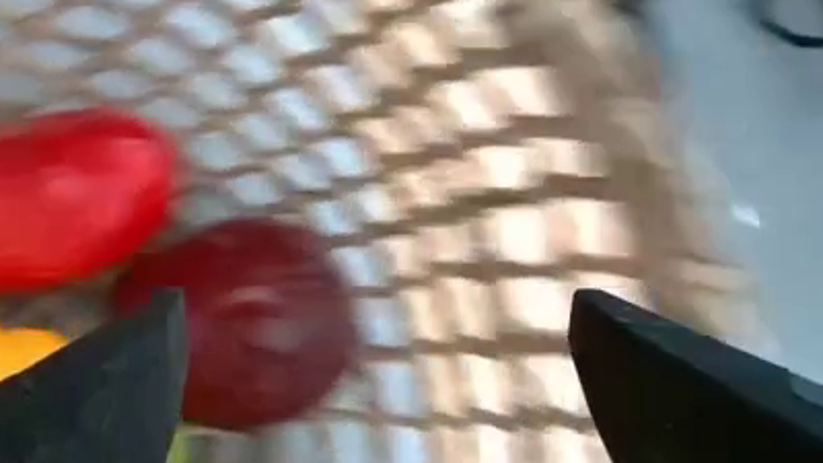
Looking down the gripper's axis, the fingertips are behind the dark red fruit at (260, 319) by 9.8 cm.
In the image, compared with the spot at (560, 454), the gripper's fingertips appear higher.
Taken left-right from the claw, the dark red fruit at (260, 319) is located 3.3 cm left.
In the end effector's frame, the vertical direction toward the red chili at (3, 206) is down.
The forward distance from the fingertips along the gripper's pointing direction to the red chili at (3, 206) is 9.8 cm.
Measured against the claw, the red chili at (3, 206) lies left.
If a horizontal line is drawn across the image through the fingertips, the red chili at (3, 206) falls above it.
